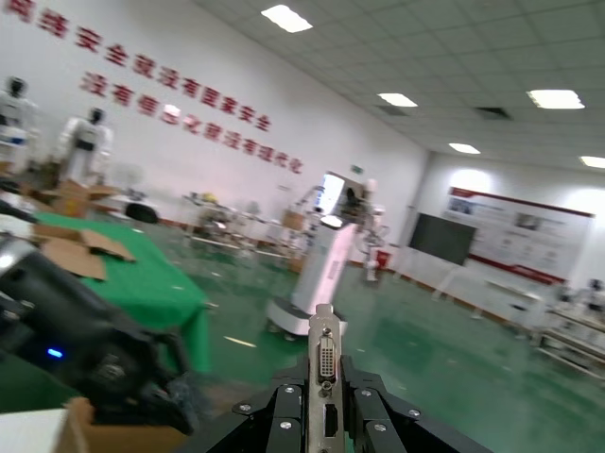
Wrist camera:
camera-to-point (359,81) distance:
20.9 feet
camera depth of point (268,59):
20.9 feet
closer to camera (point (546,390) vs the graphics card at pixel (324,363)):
the graphics card at pixel (324,363)
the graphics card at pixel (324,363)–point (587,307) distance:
23.5 feet
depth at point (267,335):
10.8 feet
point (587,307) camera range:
18.6 feet
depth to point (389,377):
10.5 feet
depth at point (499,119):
19.3 feet
